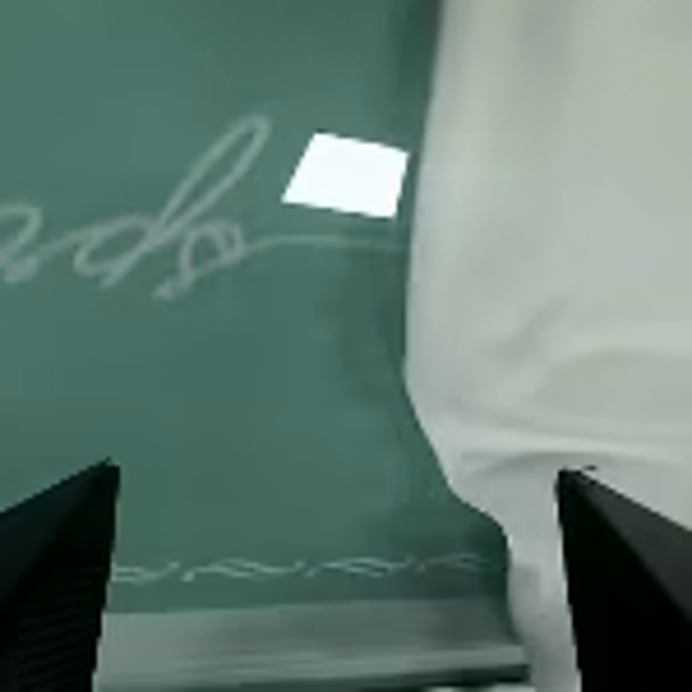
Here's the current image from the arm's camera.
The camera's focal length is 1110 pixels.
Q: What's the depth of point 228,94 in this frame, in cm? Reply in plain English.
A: The photo places point 228,94 at a depth of 20.3 cm.
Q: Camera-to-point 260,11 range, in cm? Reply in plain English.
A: The range from the camera to point 260,11 is 19.3 cm.
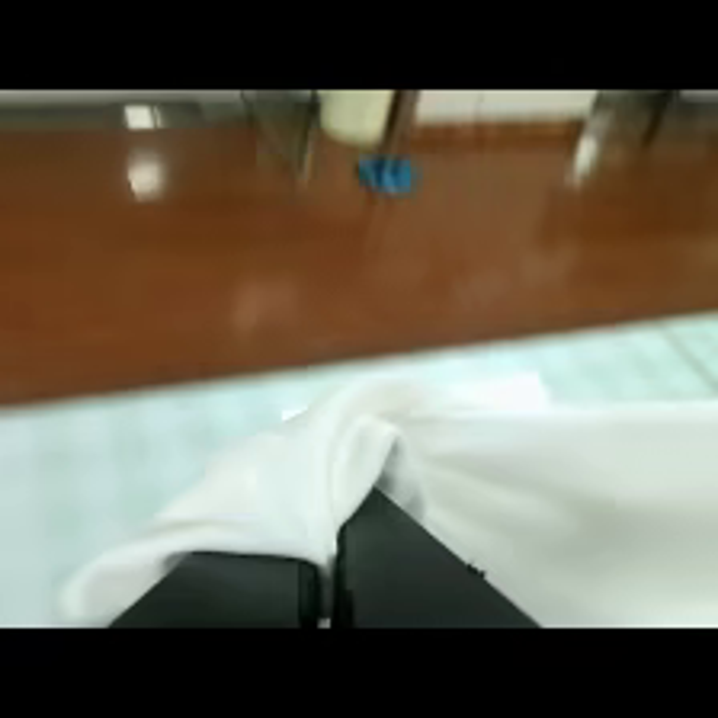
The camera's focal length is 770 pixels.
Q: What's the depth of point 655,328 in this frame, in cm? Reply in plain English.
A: The photo places point 655,328 at a depth of 113.5 cm.
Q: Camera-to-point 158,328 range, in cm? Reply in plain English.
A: The range from the camera to point 158,328 is 95.4 cm.
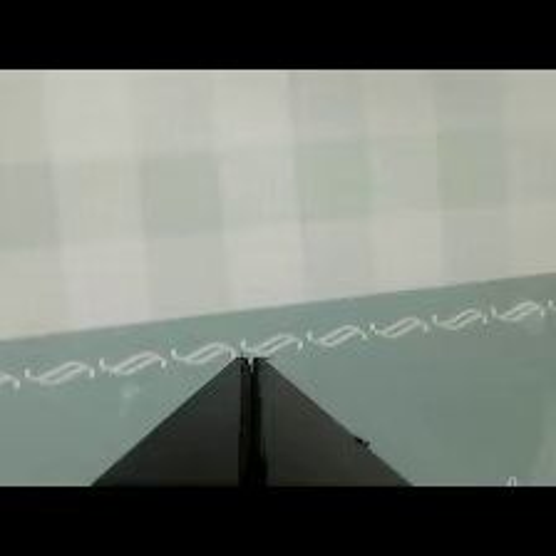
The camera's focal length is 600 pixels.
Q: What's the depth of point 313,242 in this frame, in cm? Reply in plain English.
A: The photo places point 313,242 at a depth of 30.8 cm.
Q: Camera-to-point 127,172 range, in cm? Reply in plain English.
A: The range from the camera to point 127,172 is 28.9 cm.
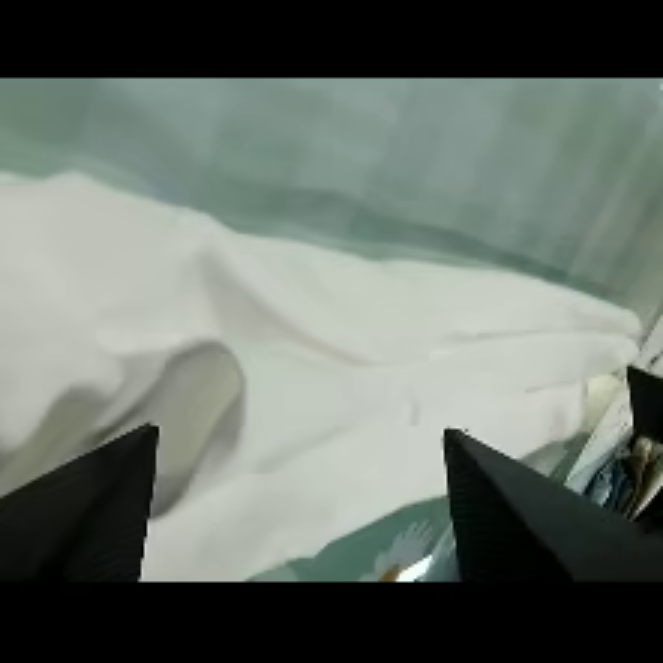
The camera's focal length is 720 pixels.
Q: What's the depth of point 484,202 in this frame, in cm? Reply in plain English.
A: The photo places point 484,202 at a depth of 34.6 cm.
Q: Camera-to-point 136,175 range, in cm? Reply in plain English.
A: The range from the camera to point 136,175 is 18.4 cm.
